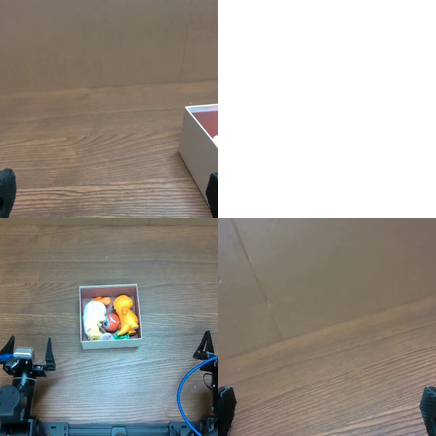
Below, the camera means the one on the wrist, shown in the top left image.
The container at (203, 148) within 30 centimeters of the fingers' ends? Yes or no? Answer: Yes.
